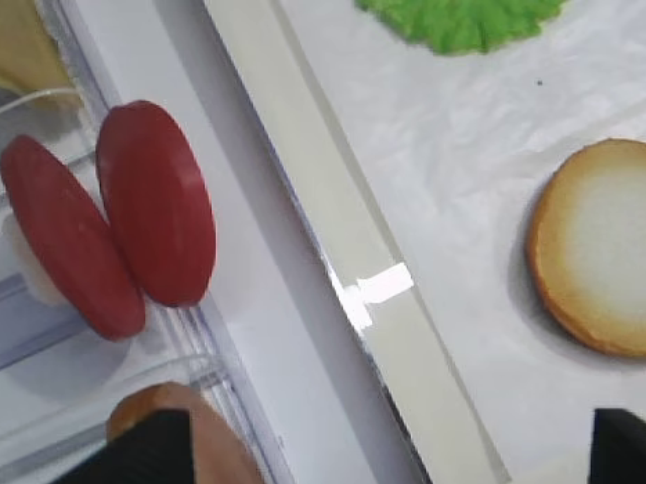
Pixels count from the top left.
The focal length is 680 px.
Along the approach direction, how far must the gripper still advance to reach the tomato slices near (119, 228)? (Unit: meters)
Around 0.175 m
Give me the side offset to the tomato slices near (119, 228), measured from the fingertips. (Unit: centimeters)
Left: 11.3 cm
